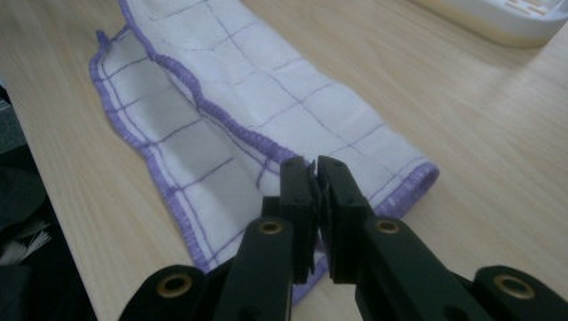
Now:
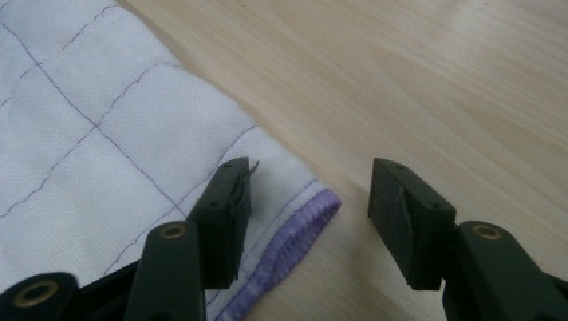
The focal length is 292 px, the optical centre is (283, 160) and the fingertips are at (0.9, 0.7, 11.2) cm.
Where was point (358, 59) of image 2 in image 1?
[439, 105]
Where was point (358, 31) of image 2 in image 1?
[440, 87]
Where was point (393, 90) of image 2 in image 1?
[462, 127]
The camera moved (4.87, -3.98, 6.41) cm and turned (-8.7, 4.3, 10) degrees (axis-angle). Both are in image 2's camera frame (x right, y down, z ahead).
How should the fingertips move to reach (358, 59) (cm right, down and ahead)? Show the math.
In image 1: (439, 105)
Lens distortion: small
Corrected for the turn = (439, 105) rotated by (8.7, -4.3, -10) degrees = (403, 35)
Parallax in x = 403 − 358 = 45 px
Pixels from centre = 403 − 283 = 120 px
Depth = (focal length × move right − pixels from centre × move ahead) ÷ parallax = (292 × 4.87 − 120 × 6.41) ÷ 45 = (1422.04 − 769.2) ÷ 45 = 652.84 ÷ 45 = 14.5 cm
Right of the camera = (x − centre x) × depth ÷ focal length = (358 − 283) × 14.5 ÷ 292 = 3.7 cm
Down from the camera = (y − centre y) × depth ÷ focal length = (59 − 160) × 14.5 ÷ 292 = -5.0 cm
From the fingertips = (right, down, depth) − fingertips = (3.7, -5.0, 14.5) − (0.9, 0.7, 11.2) = (2.8, -5.7, 3.3) cm
Between the fingers? no
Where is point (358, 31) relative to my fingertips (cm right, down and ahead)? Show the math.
In image 1: (440, 87)
Lens distortion: small
Corrected for the turn = (440, 87) rotated by (8.7, -4.3, -10) degrees = (402, 16)
Parallax in x = 402 − 358 = 44 px
Pixels from centre = 402 − 283 = 119 px
Depth = (focal length × move right − pixels from centre × move ahead) ÷ parallax = (292 × 4.87 − 119 × 6.41) ÷ 44 = (1422.04 − 762.79) ÷ 44 = 659.25 ÷ 44 = 15.0 cm
Right of the camera = (x − centre x) × depth ÷ focal length = (358 − 283) × 15.0 ÷ 292 = 3.9 cm
Down from the camera = (y − centre y) × depth ÷ focal length = (31 − 160) × 15.0 ÷ 292 = -6.6 cm
From the fingertips = (right, down, depth) − fingertips = (3.9, -6.6, 15.0) − (0.9, 0.7, 11.2) = (3.0, -7.3, 3.8) cm
Between the fingers? no
